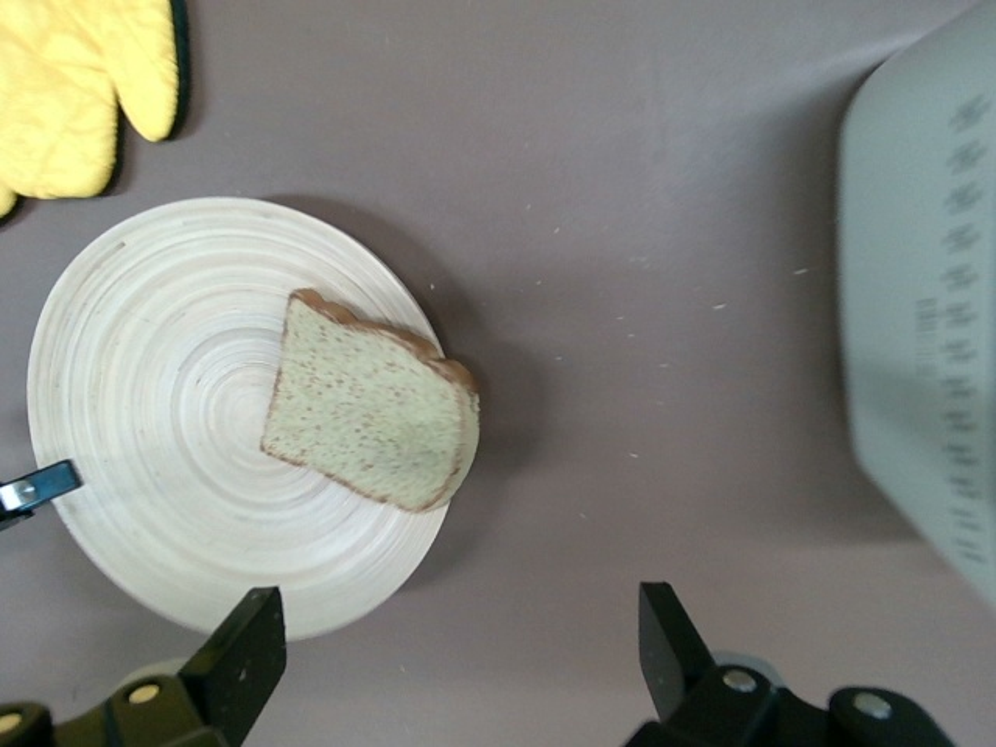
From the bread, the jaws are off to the right as seen in the photo.
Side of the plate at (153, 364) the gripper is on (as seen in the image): right
